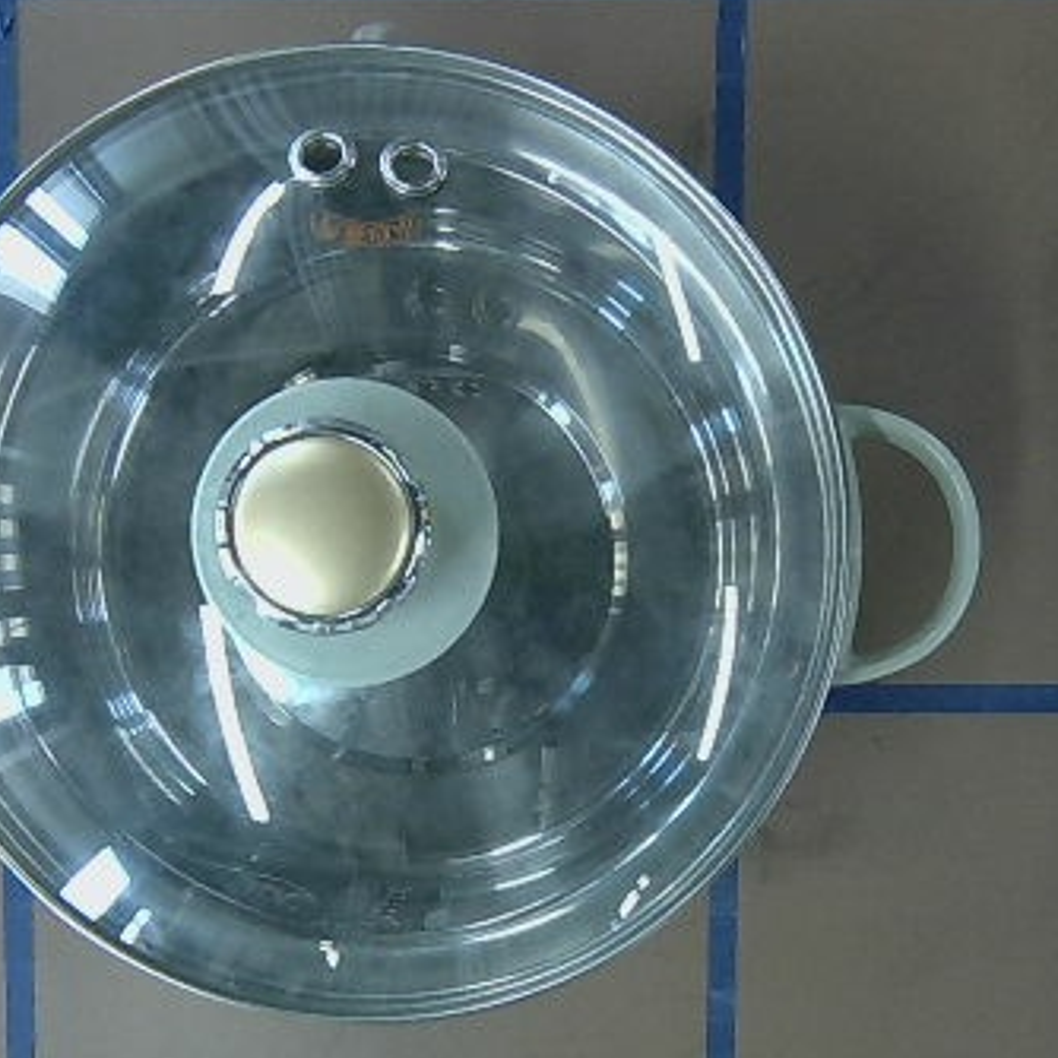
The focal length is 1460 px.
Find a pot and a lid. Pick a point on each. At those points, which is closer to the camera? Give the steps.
Pot: at (964, 540), depth ≈ 36.6 cm
Lid: at (562, 764), depth ≈ 43.2 cm
Comparison: 36.6 < 43.2
Closer to the camera: pot
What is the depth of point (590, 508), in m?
0.431
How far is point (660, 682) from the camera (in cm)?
42.4
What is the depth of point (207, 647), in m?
0.425
